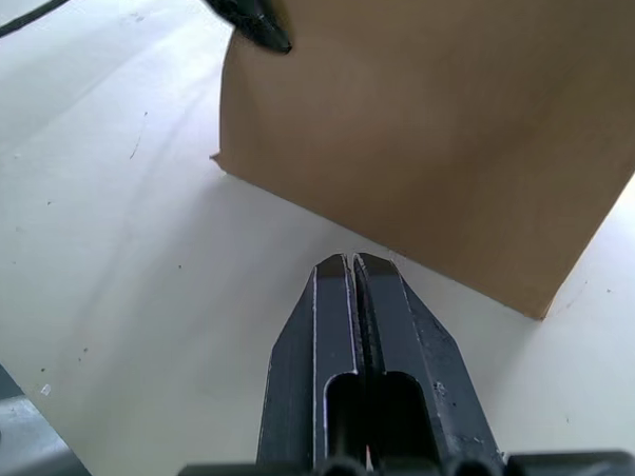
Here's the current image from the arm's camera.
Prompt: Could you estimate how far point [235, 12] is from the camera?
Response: 18.5 cm

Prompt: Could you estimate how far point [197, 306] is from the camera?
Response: 21.3 cm

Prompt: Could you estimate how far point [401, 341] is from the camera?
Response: 6.5 cm

